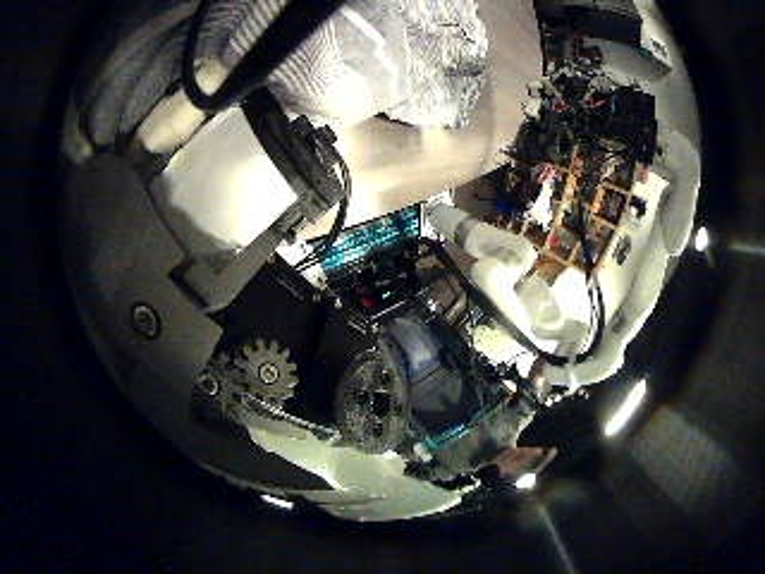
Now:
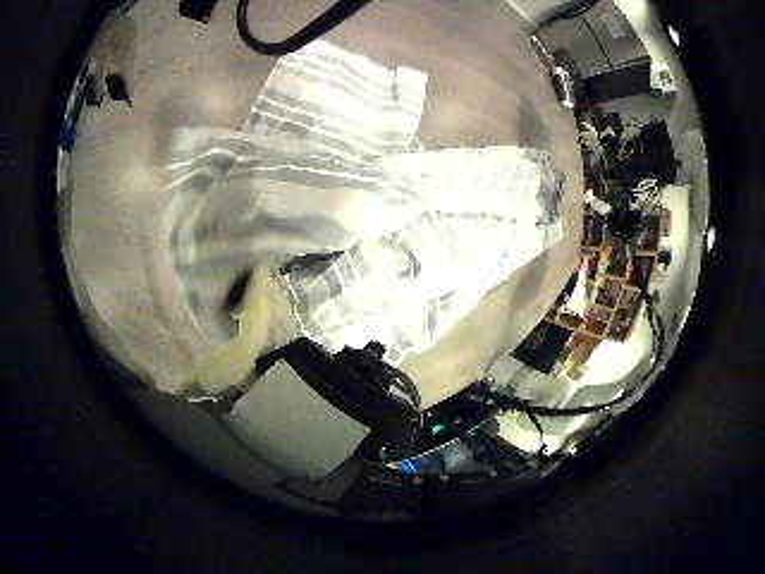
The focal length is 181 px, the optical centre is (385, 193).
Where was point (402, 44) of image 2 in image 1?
out of view
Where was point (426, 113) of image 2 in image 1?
out of view
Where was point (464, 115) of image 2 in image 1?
out of view
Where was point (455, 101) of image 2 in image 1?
out of view
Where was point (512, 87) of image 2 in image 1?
out of view
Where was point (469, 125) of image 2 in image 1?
out of view
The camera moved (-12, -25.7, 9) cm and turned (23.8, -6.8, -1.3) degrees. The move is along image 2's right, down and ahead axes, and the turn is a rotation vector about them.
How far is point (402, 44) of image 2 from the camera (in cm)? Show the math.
Match in image 1: out of view, so can't triangulate
Depth by eye ≈ 20.1 cm
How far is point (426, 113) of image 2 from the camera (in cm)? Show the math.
Match in image 1: out of view, so can't triangulate
Depth by eye ≈ 20.8 cm
